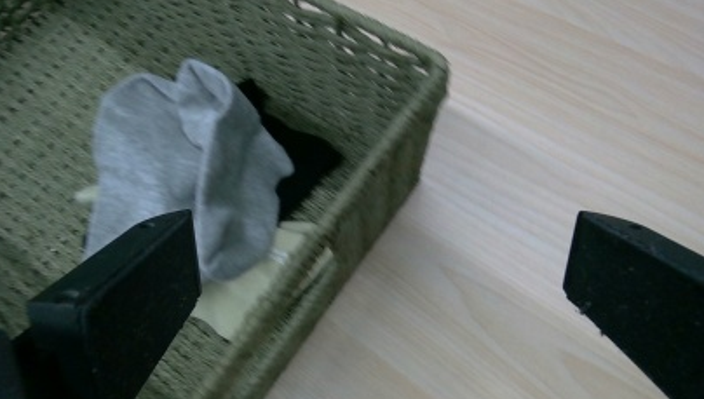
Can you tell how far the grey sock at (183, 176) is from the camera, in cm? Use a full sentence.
From the viewpoint of this photo, the grey sock at (183, 176) is 21.5 cm away.

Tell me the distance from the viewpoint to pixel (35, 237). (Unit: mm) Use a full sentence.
The distance from the camera to pixel (35, 237) is 275 mm.

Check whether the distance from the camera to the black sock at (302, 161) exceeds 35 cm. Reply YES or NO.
NO.

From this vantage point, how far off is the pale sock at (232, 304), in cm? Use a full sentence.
From where the picture was taken, the pale sock at (232, 304) is about 23.3 cm away.

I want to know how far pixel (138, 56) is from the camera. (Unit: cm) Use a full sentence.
The range from the camera to pixel (138, 56) is 31.9 cm.

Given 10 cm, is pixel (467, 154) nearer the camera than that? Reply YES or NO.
NO.

